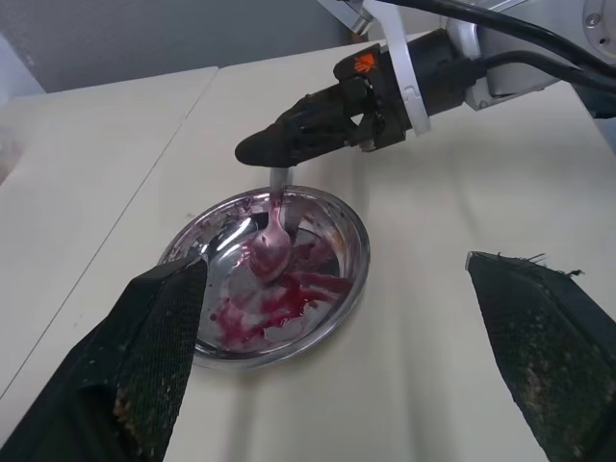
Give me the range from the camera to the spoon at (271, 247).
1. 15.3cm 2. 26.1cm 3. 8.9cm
2.
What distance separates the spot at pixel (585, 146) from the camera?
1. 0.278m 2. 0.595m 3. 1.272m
1.
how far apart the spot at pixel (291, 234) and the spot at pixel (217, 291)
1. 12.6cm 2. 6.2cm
2.
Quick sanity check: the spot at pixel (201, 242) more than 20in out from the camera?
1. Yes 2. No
2.
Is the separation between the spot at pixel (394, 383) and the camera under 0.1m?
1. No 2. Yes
1.
